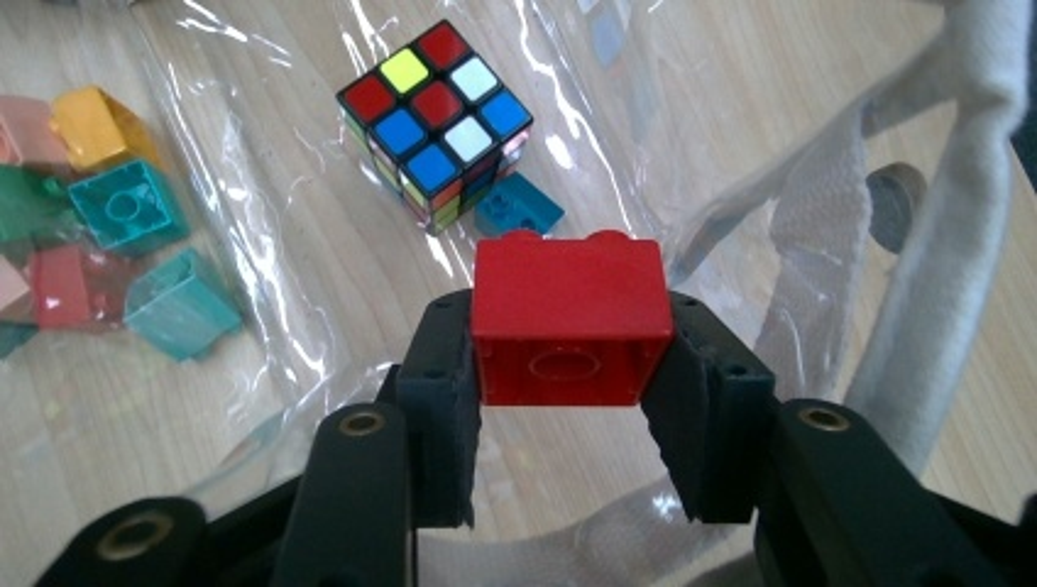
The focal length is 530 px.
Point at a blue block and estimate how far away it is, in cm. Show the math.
Pixel: (182, 311)
Opposite edges: (152, 269), (205, 352)
Size in the image = √((205 − 152)² + (352 − 269)²) = 98 px
Physical size ≈ 4.3 cm
Distance from the camera = focal length × physical size / size in the image = 530 × 4.3 / 98 = 23.3 cm
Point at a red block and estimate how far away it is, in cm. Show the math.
Pixel: (81, 277)
Opposite edges: (83, 245), (83, 328)
Size in the image = 328 − 245 = 83 px
Physical size ≈ 3.3 cm
Distance from the camera = focal length × physical size / size in the image = 530 × 3.3 / 83 = 21.1 cm
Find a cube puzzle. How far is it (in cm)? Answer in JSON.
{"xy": [436, 121], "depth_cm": 20.6}
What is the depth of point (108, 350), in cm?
23.5
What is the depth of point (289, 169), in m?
0.254
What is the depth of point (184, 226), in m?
0.237
